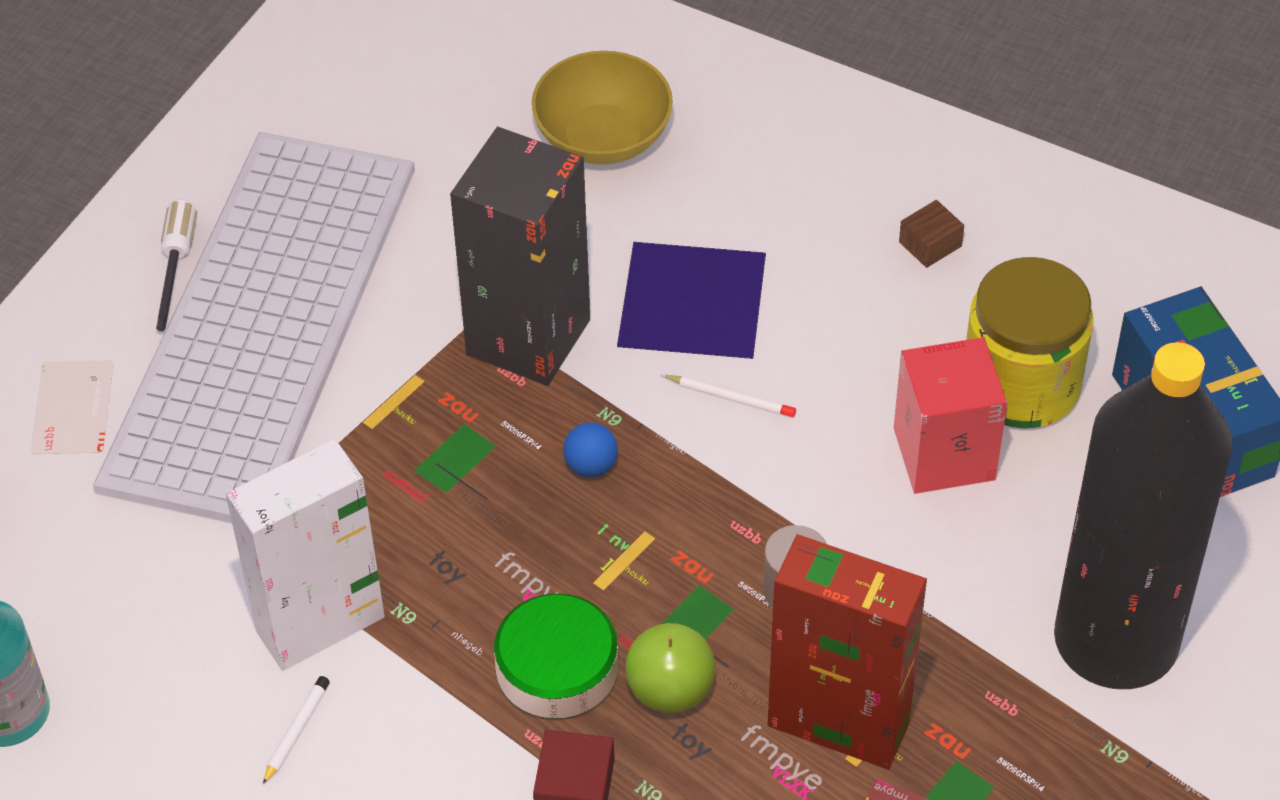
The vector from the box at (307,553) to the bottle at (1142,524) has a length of 0.55 m.
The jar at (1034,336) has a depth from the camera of 2.00 m.
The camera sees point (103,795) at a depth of 1.90 m.
